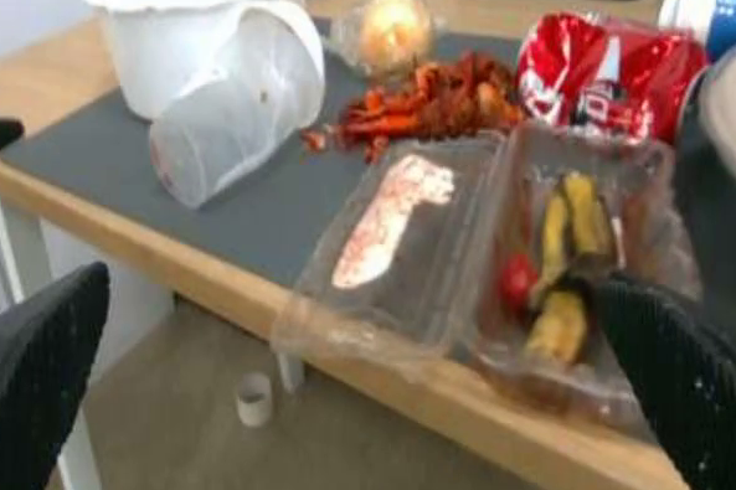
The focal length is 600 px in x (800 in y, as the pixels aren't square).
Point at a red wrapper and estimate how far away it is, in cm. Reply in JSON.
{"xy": [603, 76], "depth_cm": 43.7}
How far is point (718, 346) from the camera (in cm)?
8.9
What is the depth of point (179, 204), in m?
0.46
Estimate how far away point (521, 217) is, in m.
0.36
